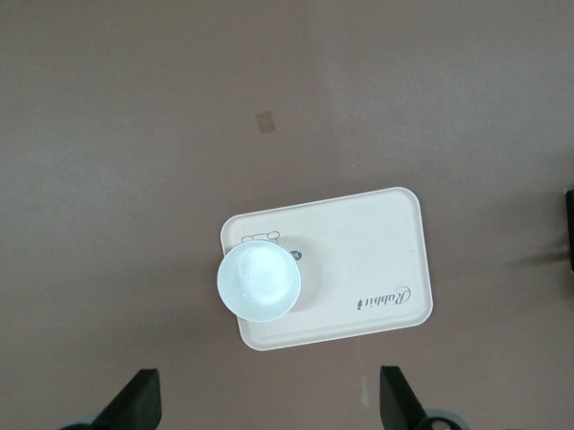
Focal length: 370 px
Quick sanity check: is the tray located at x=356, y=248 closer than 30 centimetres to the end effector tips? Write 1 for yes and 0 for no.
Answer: 0
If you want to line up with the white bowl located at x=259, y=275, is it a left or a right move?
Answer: left
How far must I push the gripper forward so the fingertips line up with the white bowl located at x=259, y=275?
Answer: approx. 40.1 centimetres
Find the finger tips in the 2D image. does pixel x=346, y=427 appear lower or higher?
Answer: lower
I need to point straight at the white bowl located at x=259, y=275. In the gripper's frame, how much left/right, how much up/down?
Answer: left by 4.5 centimetres / down by 3.6 centimetres
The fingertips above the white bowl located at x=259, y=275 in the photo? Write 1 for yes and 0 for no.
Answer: 0
